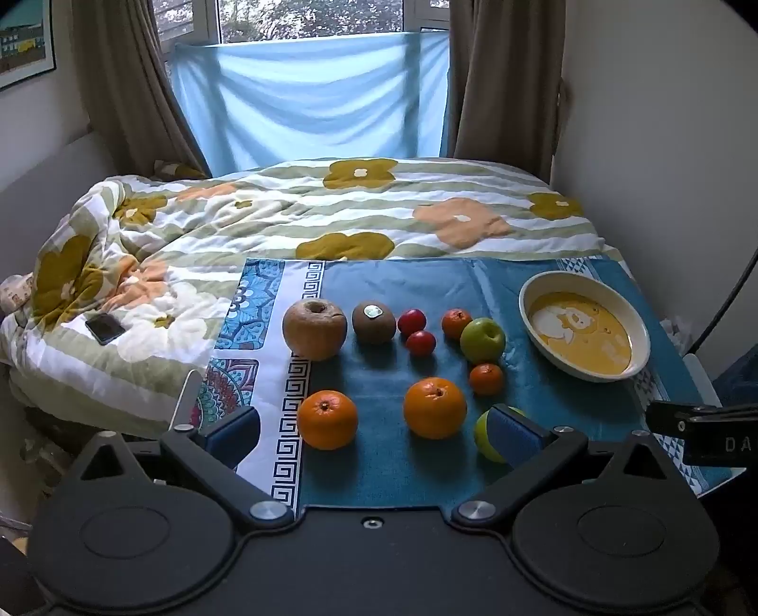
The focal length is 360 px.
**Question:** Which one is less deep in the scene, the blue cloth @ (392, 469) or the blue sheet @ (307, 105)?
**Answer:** the blue cloth

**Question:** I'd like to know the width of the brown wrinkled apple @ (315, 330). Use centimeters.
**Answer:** ~7.0 centimeters

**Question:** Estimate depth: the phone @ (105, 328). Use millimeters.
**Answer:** ~710 millimeters

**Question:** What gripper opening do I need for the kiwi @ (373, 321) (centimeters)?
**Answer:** ~5.0 centimeters

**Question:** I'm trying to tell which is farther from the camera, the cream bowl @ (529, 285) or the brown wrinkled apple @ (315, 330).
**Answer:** the cream bowl

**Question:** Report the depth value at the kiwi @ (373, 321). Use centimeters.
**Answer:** ~40.0 centimeters

